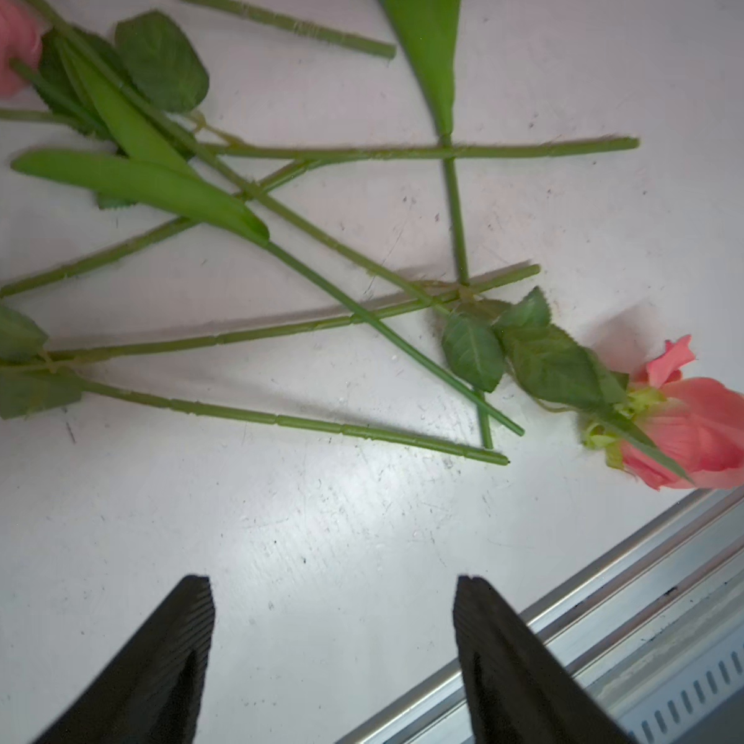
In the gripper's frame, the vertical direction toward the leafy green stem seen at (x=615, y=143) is up.
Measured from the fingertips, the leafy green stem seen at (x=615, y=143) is 27cm away.
